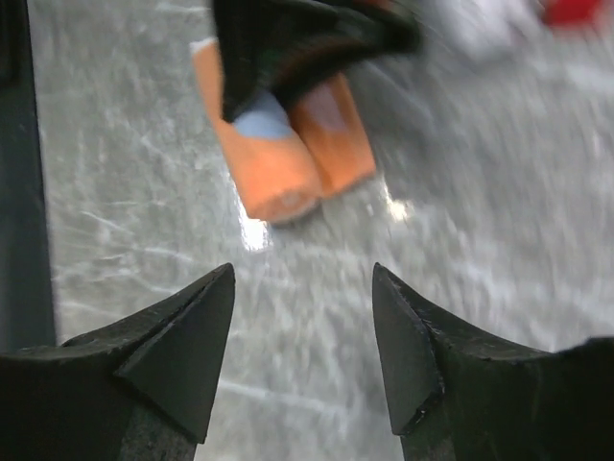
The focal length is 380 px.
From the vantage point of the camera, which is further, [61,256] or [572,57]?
[61,256]

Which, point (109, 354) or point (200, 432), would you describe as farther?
point (200, 432)

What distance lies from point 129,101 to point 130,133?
0.093 ft

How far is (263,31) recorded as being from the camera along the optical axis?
197 millimetres

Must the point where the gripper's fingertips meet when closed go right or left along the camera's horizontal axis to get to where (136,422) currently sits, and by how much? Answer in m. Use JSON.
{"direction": "left", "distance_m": 0.028}

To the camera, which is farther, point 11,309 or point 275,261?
point 11,309

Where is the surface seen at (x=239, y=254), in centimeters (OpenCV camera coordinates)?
(-5.5, 1.9, 27.9)

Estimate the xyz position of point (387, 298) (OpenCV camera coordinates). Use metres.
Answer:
(0.022, 0.021, 0.116)

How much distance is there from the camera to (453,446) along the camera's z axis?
0.07 metres

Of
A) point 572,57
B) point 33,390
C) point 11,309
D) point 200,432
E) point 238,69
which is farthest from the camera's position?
point 11,309

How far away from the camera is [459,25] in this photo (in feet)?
0.45

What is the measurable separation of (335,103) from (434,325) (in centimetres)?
21.2

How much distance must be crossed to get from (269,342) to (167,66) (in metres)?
0.23

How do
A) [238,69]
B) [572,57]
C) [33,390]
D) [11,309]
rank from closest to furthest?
1. [33,390]
2. [238,69]
3. [572,57]
4. [11,309]

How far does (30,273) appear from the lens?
11.83 inches

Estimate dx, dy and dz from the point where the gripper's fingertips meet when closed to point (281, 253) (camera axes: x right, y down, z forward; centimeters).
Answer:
(-1.9, -0.1, 12.5)

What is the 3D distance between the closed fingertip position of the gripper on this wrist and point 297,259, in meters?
0.12

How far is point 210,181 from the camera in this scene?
0.29 m

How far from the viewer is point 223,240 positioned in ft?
0.93

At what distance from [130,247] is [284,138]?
0.15 metres

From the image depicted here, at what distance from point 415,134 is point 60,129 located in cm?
29.0

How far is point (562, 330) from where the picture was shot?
242mm

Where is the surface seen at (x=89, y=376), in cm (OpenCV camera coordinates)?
(-3.4, 2.2, 5.6)

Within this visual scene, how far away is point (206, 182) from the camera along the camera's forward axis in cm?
28.9

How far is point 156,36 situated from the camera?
1.021 ft

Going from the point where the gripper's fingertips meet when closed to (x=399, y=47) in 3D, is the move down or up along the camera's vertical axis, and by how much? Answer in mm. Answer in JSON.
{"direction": "up", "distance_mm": 114}

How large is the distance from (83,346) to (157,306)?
0.093ft
